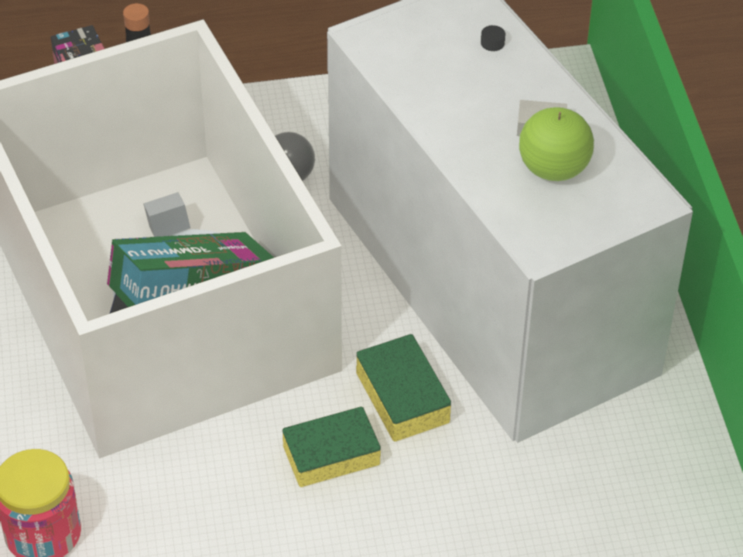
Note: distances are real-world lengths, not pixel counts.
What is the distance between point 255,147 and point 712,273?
1.778 ft

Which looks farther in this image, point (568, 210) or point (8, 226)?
point (8, 226)

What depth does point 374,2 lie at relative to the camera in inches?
157.25

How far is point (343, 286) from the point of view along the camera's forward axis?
2.456 m

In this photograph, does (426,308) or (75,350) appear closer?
(75,350)

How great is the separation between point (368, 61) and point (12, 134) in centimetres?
44.5

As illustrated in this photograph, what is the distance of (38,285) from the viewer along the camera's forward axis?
2290 millimetres

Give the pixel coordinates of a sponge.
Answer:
[403,387]

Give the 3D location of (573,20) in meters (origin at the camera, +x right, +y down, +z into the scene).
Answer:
(0.393, -0.503, 3.964)

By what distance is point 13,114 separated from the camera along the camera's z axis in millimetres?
2397

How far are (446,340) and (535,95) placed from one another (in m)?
0.310

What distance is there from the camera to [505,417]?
2.297 m

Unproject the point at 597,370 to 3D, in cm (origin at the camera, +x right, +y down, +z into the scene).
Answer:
(25.4, 10.3, 228.5)

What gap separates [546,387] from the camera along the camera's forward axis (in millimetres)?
2252

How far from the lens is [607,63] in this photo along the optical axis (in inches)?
104.54

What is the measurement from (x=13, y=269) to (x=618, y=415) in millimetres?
744

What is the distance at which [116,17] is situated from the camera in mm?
3960
